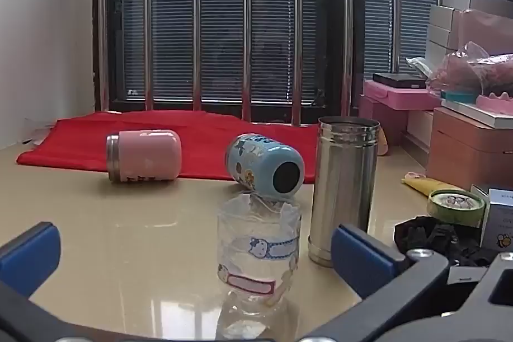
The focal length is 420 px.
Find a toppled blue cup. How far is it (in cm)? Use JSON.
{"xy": [266, 169], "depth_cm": 54.8}
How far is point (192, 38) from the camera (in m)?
1.089
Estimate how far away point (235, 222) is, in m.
0.309
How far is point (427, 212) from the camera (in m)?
0.462
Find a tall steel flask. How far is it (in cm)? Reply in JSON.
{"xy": [344, 189], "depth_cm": 38.0}
